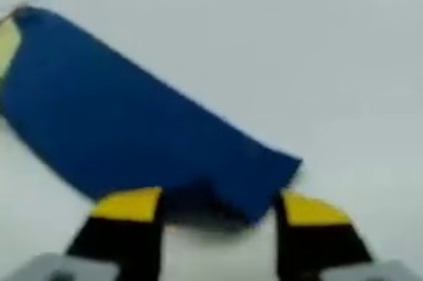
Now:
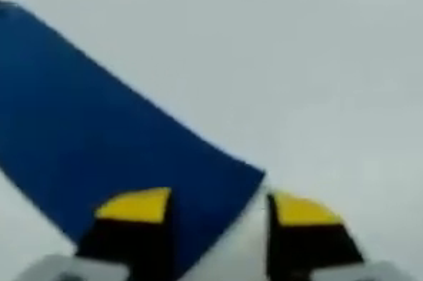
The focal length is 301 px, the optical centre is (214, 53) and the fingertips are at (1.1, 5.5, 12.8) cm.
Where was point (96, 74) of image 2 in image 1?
[139, 75]
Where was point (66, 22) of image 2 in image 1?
[103, 27]
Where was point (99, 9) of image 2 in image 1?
[136, 15]
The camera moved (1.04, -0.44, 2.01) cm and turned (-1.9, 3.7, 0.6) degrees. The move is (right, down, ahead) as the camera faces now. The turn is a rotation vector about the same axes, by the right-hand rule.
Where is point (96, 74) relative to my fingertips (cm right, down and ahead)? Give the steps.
Match in image 1: (139, 75)
Lens distortion: too large to triangulate
Depth ≈ 21.4 cm
Right of the camera ≈ -8.9 cm
Down from the camera ≈ 1.6 cm
Offset = (right, down, depth) - fingertips = (-8.9, 1.6, 21.4) - (1.1, 5.5, 12.8) = (-10.0, -3.9, 8.6) cm
Between the fingers? no
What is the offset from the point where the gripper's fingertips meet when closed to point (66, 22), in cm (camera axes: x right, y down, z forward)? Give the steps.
Match in image 1: (103, 27)
Lens distortion: too large to triangulate
Depth ≈ 28.8 cm
Right of the camera ≈ -15.6 cm
Down from the camera ≈ -3.3 cm
Offset = (right, down, depth) - fingertips = (-15.6, -3.3, 28.8) - (1.1, 5.5, 12.8) = (-16.7, -8.8, 16.0) cm
Between the fingers? no
